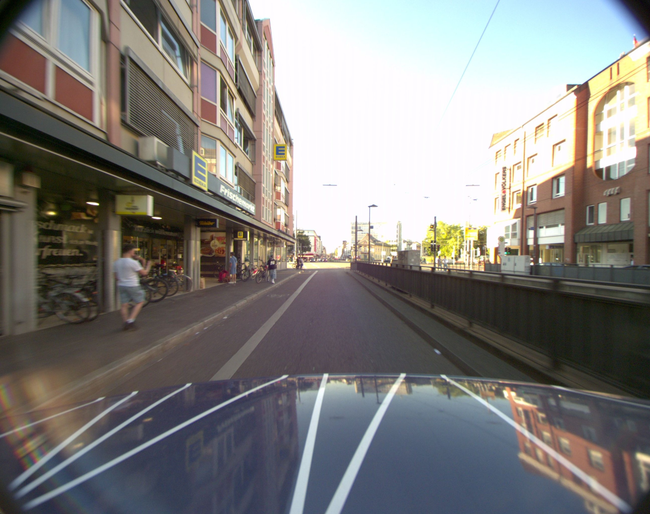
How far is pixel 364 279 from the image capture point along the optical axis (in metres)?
14.0

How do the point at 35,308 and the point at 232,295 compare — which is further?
the point at 232,295

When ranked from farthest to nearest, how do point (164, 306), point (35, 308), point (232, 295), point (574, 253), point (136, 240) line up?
1. point (574, 253)
2. point (136, 240)
3. point (232, 295)
4. point (164, 306)
5. point (35, 308)

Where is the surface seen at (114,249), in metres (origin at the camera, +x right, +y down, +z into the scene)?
(-5.28, -0.25, 5.69)

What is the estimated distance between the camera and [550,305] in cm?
787

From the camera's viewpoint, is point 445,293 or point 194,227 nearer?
point 445,293

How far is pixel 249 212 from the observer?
1190cm

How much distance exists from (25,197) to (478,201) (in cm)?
1827

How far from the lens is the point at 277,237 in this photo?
19.1 meters

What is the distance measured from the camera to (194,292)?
9245 mm

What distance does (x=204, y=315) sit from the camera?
6374 millimetres

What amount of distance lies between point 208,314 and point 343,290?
249 inches

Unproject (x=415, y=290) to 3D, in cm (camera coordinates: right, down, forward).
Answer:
(242, 83, 620)

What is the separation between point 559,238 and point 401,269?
24.9 metres

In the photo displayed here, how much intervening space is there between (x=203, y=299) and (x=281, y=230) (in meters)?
15.4

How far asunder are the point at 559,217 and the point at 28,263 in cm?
3372

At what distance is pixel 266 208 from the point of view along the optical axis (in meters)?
17.3

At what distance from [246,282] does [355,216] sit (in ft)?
58.0

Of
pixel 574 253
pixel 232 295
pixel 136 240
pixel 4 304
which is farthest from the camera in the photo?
pixel 574 253

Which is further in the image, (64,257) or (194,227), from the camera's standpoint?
(194,227)

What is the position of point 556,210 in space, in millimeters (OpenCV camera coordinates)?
(22798, -4871, 22649)

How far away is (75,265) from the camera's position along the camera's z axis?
24.8 feet

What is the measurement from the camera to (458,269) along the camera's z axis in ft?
76.7
